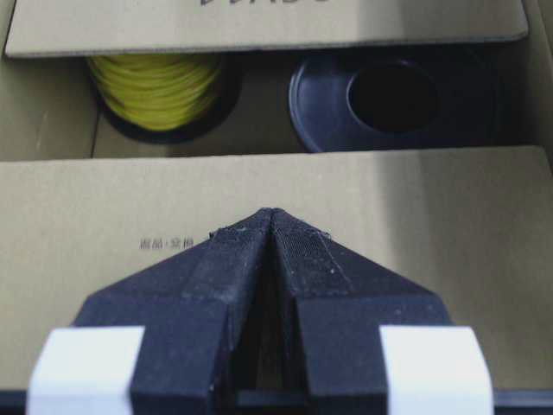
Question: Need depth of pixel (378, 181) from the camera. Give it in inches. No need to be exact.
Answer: approx. 7 inches

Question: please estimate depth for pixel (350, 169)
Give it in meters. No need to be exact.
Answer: approx. 0.18 meters

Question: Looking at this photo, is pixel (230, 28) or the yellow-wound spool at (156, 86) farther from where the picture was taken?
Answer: the yellow-wound spool at (156, 86)

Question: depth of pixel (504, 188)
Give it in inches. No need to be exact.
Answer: approx. 7 inches

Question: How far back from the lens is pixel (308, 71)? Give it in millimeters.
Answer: approx. 203 millimeters

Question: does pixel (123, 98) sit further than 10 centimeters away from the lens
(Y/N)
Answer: Y

